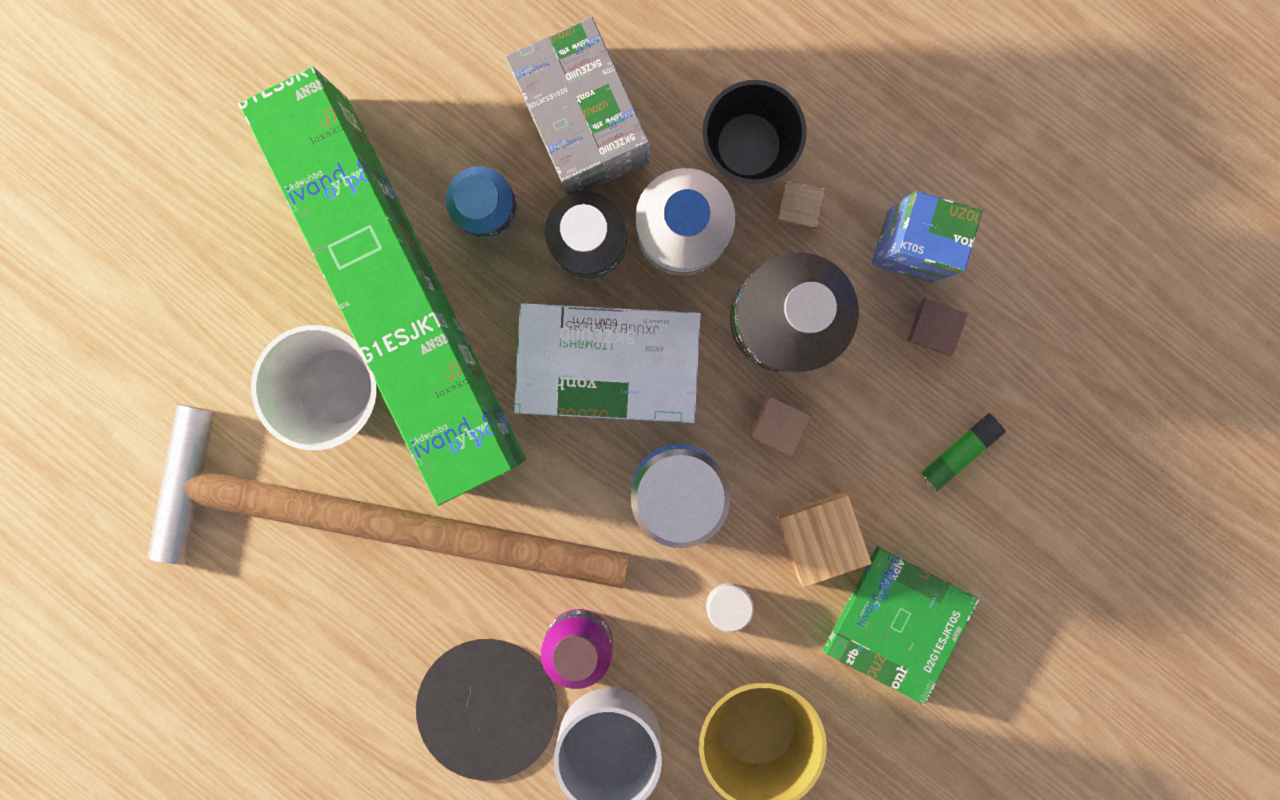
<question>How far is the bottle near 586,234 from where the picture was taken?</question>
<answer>5.3 feet.</answer>
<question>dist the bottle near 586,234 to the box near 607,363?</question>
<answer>0.4 feet.</answer>
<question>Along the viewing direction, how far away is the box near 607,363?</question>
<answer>5.5 feet.</answer>
